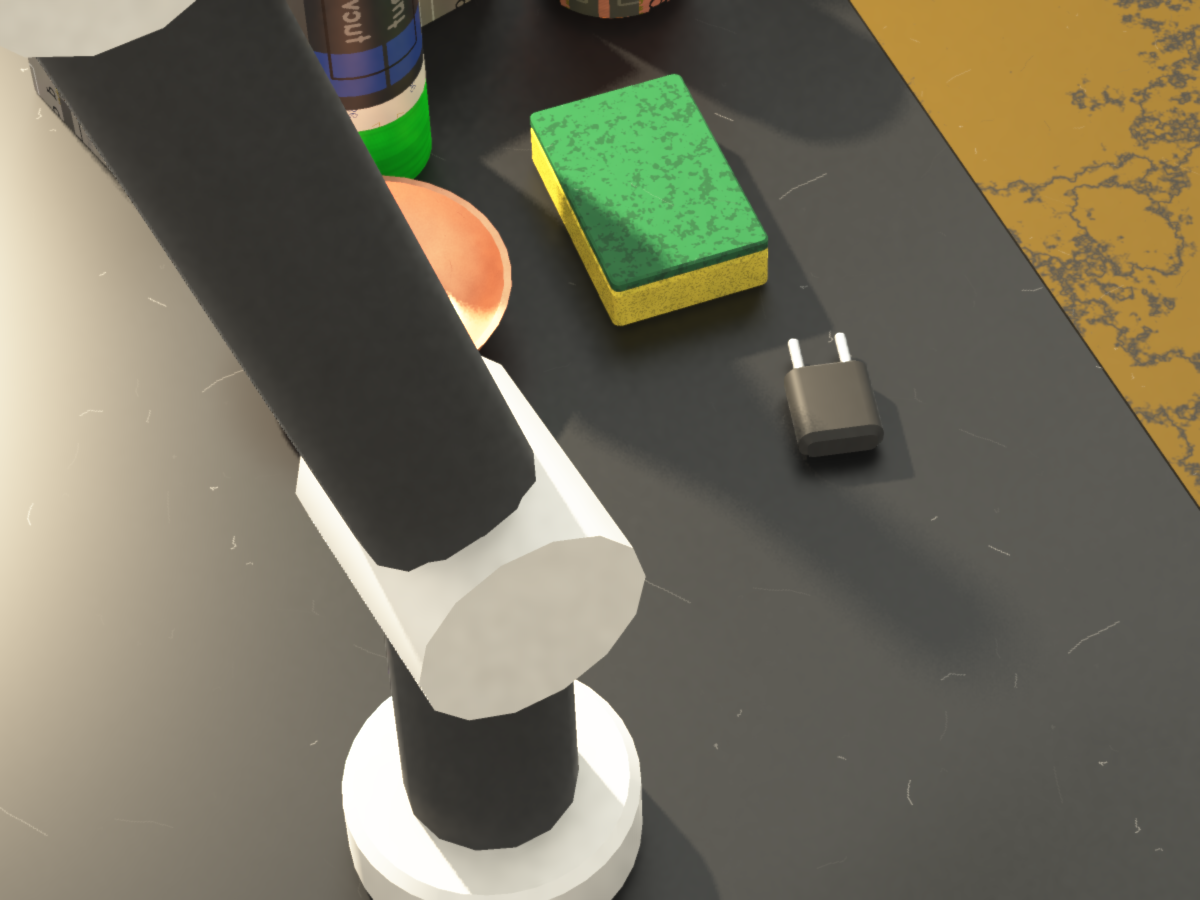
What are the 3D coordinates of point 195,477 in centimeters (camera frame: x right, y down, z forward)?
(-15.9, 1.1, 132.2)

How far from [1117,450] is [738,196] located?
0.613ft

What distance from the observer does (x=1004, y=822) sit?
1.21 metres

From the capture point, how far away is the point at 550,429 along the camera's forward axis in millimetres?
1332

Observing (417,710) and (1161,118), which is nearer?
(417,710)

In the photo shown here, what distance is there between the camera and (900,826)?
121.2 cm

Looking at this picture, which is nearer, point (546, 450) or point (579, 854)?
point (546, 450)

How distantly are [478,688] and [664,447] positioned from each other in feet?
0.92

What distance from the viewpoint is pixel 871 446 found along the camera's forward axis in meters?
1.32

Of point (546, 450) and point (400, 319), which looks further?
point (546, 450)

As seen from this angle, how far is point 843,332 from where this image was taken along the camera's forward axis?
1360 mm

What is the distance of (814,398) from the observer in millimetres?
1319

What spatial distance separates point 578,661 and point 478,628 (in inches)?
2.11

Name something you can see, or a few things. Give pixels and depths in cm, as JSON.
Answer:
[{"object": "charger", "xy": [832, 404], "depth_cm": 131.7}]

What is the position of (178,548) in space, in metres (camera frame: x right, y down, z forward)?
(-0.163, 0.038, 1.300)

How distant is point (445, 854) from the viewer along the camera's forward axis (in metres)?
1.17

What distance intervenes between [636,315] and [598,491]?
0.287ft

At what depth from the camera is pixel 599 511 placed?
1.06 meters
